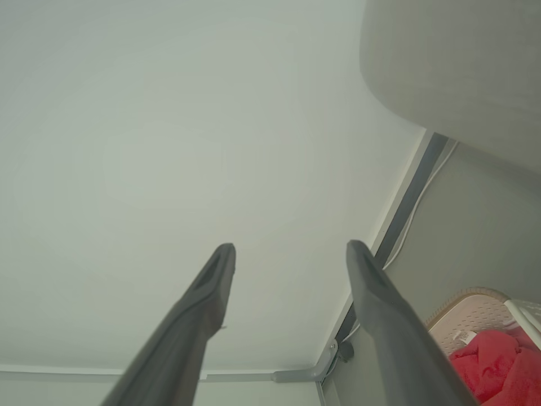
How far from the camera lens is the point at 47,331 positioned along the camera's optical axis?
2.427 feet

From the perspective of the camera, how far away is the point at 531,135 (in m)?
0.149

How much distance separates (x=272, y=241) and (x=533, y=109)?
0.603 metres

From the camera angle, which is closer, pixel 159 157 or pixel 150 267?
pixel 159 157

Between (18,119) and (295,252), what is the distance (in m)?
0.631

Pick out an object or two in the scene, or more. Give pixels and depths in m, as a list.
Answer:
- clothing (508,367): 0.336 m

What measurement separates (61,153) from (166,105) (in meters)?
0.221

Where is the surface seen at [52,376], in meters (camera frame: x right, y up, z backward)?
(-0.636, -0.508, -0.815)

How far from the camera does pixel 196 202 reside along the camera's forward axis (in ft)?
2.051

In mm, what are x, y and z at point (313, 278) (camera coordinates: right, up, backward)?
(124, -219, -792)

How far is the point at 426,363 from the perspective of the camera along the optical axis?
61 mm

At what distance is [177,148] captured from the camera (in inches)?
22.17

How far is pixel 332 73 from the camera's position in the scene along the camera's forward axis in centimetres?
53.3

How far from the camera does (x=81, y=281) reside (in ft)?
2.235

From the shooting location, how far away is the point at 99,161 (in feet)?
1.821

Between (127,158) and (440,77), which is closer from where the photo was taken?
(440,77)

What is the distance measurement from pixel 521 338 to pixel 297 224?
1.512ft

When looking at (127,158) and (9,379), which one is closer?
(127,158)
